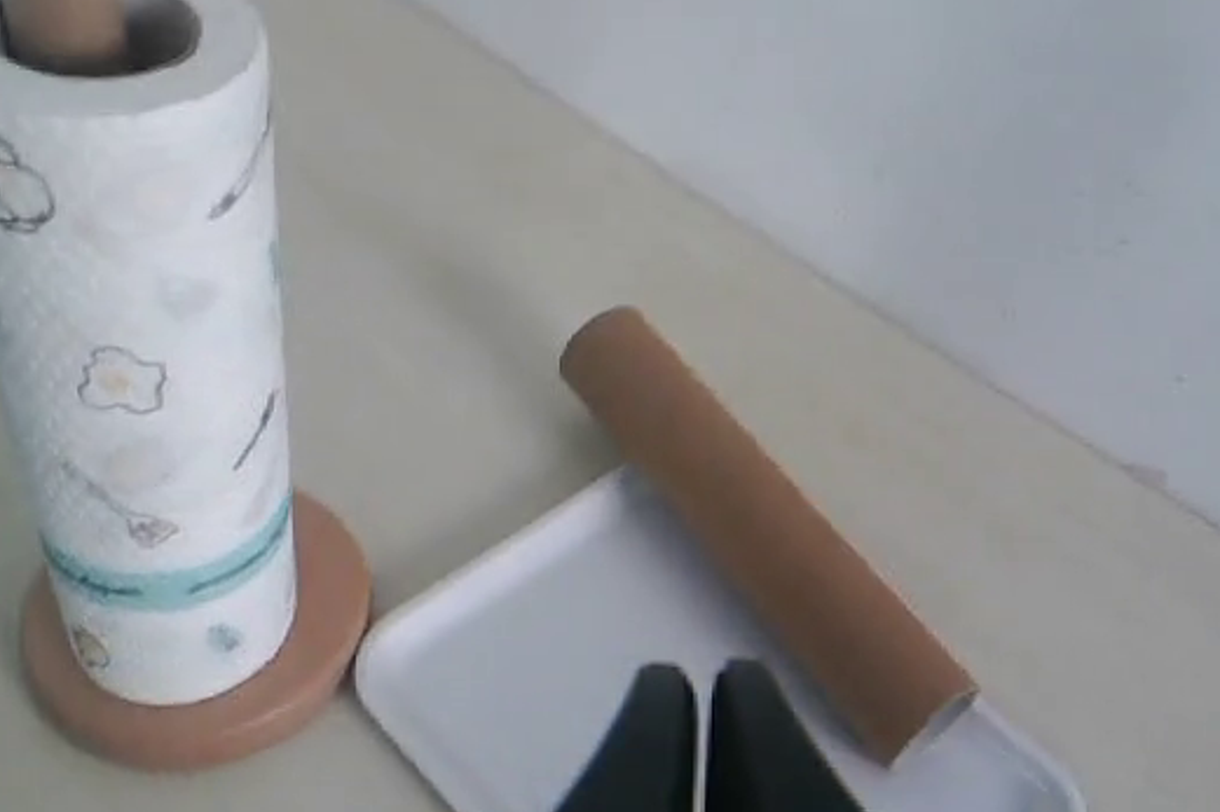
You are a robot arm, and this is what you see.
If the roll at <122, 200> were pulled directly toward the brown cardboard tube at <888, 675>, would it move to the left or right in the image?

Right.

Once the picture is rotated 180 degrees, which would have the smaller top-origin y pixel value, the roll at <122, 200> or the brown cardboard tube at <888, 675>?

The brown cardboard tube.

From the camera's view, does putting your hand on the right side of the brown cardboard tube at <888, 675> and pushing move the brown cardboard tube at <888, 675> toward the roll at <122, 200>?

Yes.

